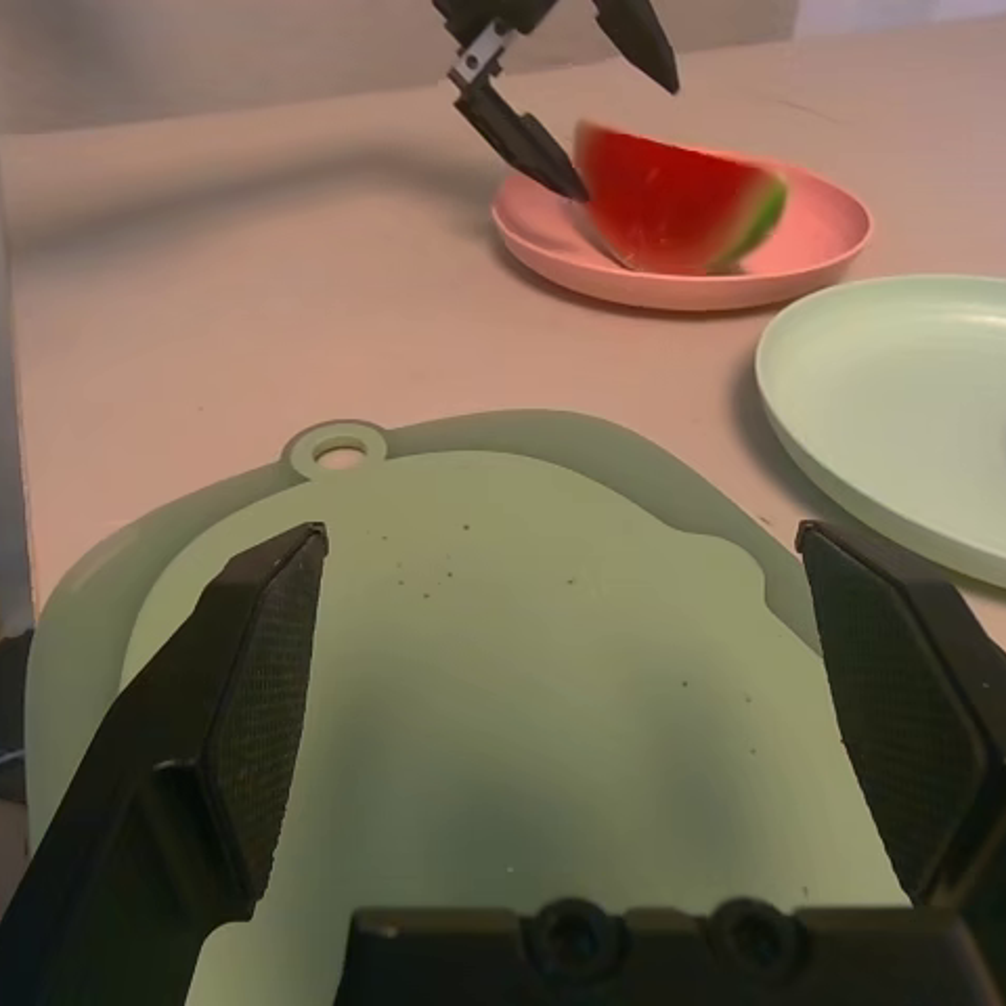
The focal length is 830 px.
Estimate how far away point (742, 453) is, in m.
0.29
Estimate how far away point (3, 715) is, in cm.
97.5
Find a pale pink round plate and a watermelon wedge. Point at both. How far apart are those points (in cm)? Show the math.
Pale pink round plate: at (824, 229), depth ≈ 40.7 cm
Watermelon wedge: at (680, 210), depth ≈ 37.9 cm
Offset in the image plane ≈ 7.8 cm
Depth offset = 40.7 − 37.9 = 2.8 cm
Total distance = √(offset in the image plane² + depth offset²) = √(7.8² + 2.8²) = 8.3 cm
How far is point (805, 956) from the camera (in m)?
0.06
